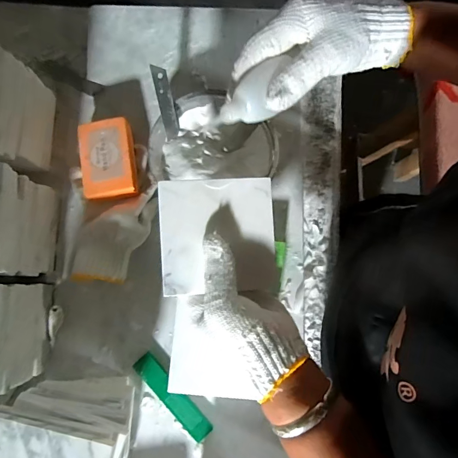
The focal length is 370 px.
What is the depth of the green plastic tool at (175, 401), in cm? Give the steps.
Opposite edges: (140, 358), (206, 436)
Physical size parallel to the image plane ≈ 11.8 cm
Size in the image = √((206 − 140)² + (436 − 358)²) = 102 px
Distance = focal length × physical size / size in the image = 370 × 11.8 / 102 = 42.8 cm
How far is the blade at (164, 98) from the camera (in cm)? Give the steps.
Opposite edges: (157, 66), (174, 138)
Physical size parallel to the image plane ≈ 8.7 cm
Size in the image = √((174 − 157)² + (138 − 66)²) = 74 px
Distance = focal length × physical size / size in the image = 370 × 8.7 / 74 = 43.5 cm
